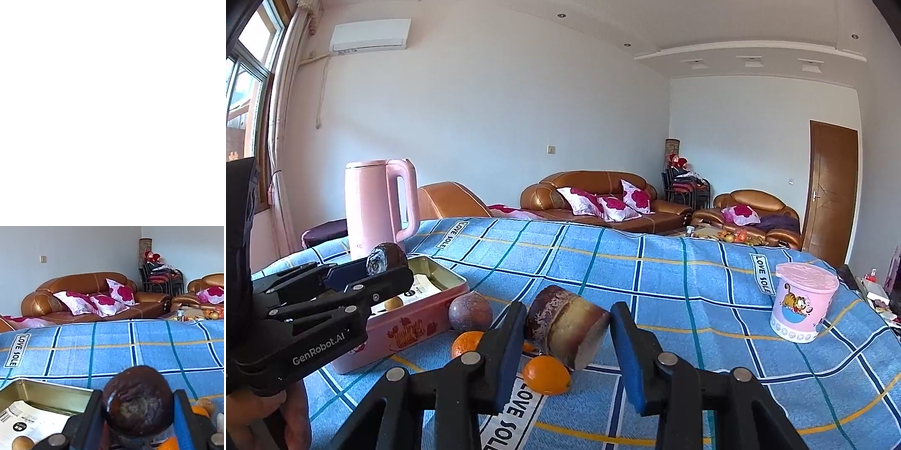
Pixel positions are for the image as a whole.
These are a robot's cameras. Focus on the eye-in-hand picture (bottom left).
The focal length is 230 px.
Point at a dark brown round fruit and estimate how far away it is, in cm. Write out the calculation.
Position in the image: (138, 400)
Opposite edges: (131, 367), (146, 440)
Apparent span = √((146 - 131)² + (440 - 367)²) = 75 px
Real span ≈ 3.7 cm
Depth = focal length × real span / apparent span = 230 × 3.7 / 75 = 11.3 cm
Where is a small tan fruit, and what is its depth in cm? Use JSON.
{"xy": [22, 444], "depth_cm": 19.2}
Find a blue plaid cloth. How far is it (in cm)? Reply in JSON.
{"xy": [182, 352], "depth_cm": 43.1}
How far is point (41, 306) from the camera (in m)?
2.253
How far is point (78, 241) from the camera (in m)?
3.029
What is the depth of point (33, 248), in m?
2.406
